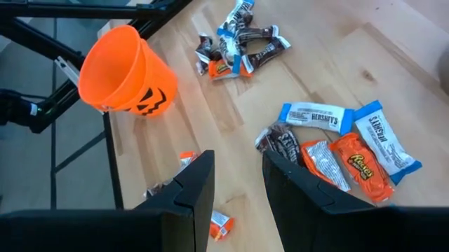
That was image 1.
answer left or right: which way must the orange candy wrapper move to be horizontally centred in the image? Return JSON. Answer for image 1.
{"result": "left"}

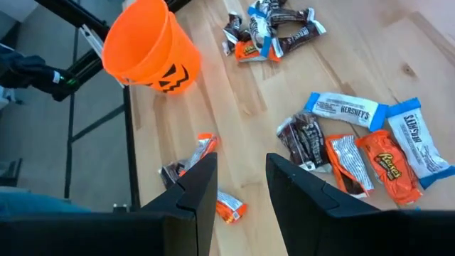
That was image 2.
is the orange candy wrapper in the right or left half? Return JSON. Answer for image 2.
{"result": "right"}

